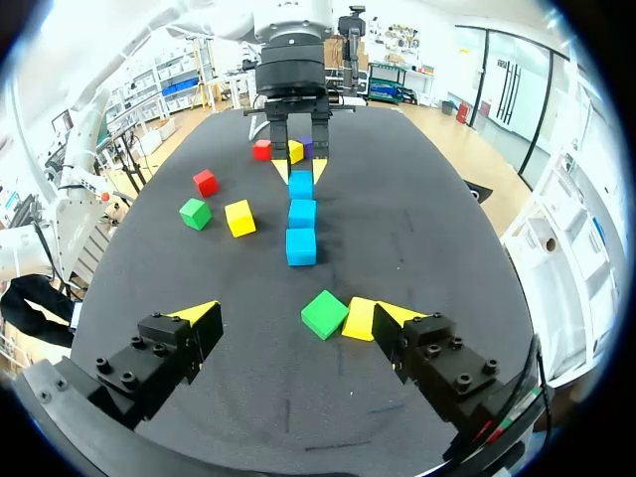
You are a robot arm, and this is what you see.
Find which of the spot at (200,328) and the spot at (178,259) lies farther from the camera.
the spot at (178,259)
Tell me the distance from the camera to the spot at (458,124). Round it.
287 cm
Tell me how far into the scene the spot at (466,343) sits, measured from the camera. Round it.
15 cm
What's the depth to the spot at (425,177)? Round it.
34 cm
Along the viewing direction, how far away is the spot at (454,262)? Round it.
22 cm
